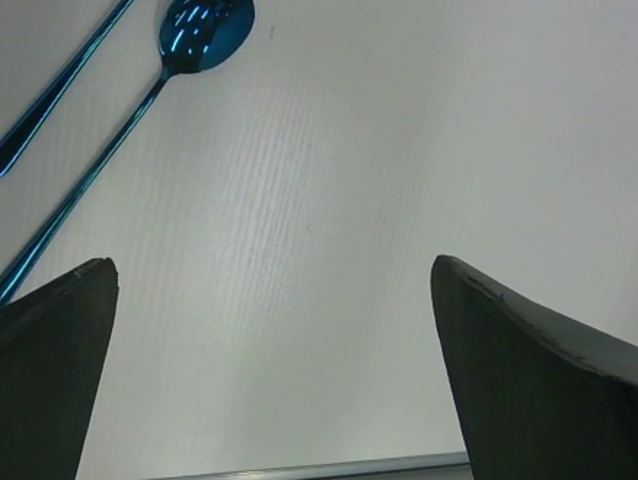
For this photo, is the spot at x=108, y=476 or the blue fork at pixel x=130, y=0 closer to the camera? blue fork at pixel x=130, y=0
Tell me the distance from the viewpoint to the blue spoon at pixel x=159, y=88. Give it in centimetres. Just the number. 28
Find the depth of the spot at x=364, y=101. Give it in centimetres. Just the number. 34
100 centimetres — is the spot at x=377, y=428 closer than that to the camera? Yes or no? yes
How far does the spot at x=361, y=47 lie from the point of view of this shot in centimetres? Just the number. 32
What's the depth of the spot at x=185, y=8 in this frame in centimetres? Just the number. 26
